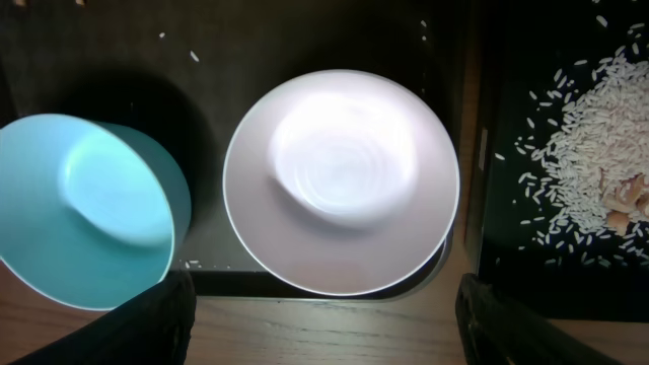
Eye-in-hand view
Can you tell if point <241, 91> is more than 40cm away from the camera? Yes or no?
no
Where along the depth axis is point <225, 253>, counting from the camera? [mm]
235mm
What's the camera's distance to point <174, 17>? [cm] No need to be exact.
19cm
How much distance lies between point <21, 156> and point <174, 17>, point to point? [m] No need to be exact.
0.12m
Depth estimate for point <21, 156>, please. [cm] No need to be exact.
19cm
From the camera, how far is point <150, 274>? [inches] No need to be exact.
8in
